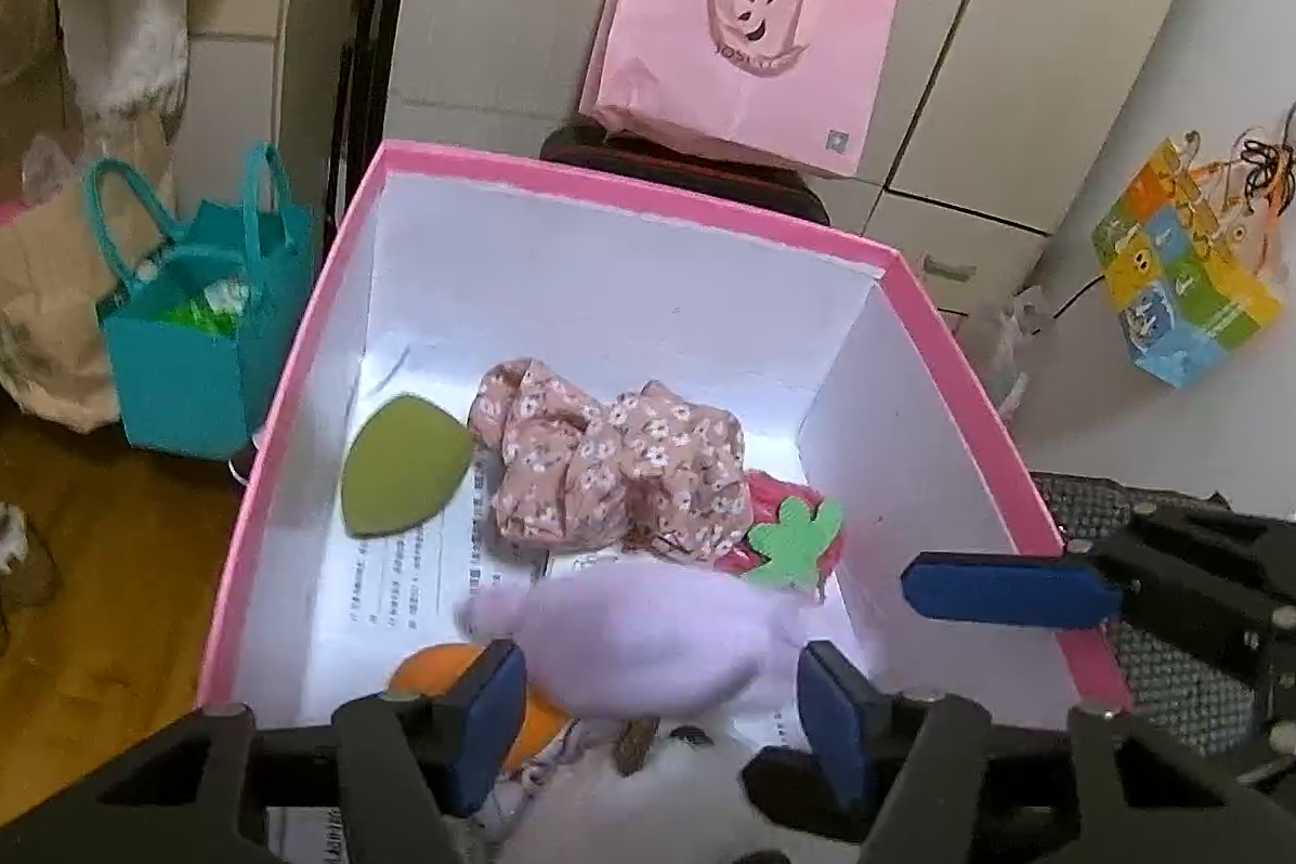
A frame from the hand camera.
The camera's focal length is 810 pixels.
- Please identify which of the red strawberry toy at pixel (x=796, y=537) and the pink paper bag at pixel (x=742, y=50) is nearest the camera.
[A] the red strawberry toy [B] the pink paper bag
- [A]
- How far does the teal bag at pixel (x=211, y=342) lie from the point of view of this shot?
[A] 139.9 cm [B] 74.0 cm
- [B]
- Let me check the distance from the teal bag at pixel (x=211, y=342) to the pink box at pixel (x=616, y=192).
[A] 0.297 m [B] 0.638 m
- [B]
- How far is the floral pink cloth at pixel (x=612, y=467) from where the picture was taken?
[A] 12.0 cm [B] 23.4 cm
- [B]
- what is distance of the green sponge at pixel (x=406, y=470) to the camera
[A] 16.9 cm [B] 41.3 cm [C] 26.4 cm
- [C]
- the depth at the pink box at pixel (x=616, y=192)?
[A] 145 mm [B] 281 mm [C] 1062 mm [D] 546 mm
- [B]
